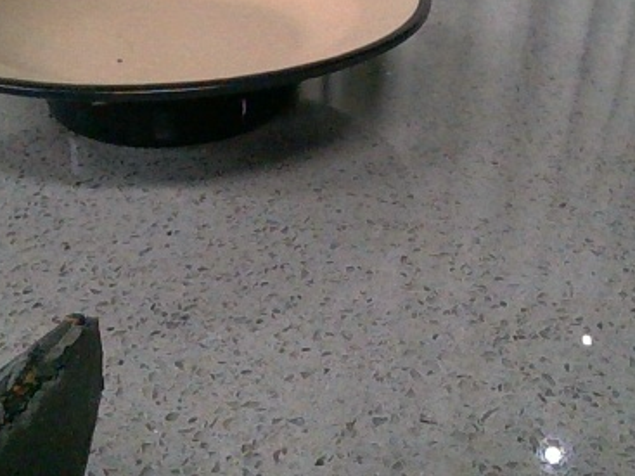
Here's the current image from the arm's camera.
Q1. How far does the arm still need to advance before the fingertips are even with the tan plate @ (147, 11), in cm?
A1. 26.9 centimeters

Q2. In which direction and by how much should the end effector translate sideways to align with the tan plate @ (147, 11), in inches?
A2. 3.6 inches left

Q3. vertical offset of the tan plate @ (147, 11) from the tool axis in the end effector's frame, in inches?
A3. 1.2 inches down

